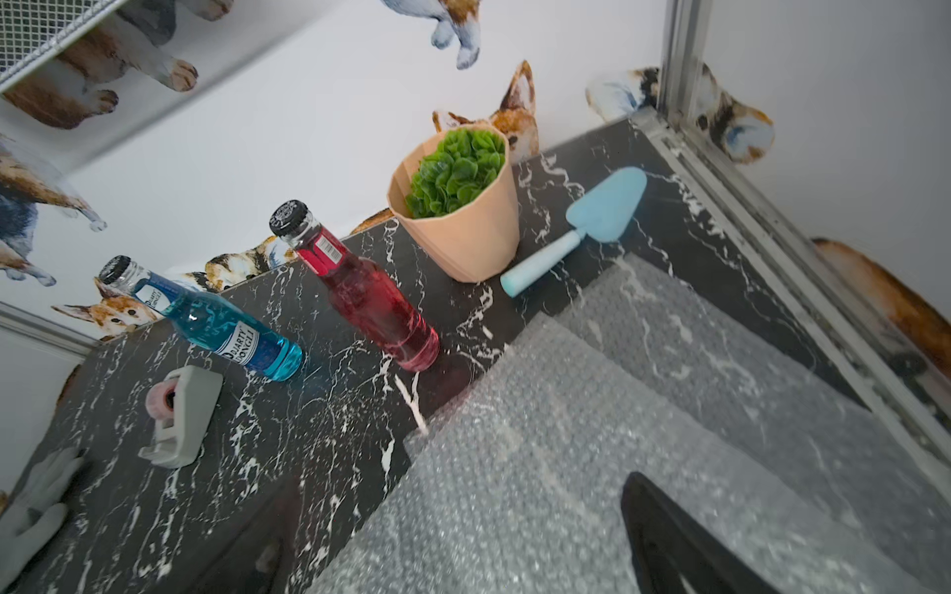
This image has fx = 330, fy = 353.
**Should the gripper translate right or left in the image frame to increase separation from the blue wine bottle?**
Right.

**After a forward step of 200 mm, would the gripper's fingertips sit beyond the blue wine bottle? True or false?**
False.

